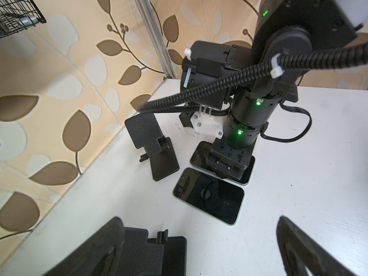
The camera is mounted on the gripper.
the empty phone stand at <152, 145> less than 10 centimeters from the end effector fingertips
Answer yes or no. No
